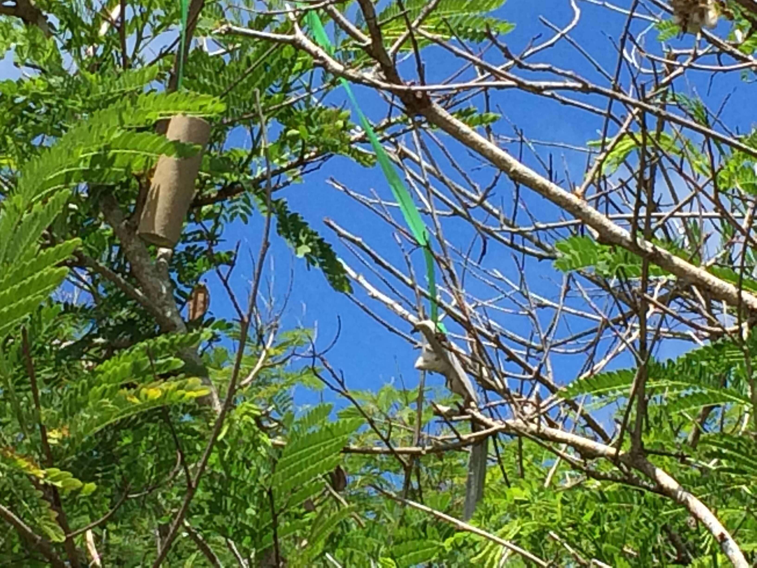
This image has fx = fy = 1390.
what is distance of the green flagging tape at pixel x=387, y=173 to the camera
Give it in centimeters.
I'd estimate 120.1 cm.

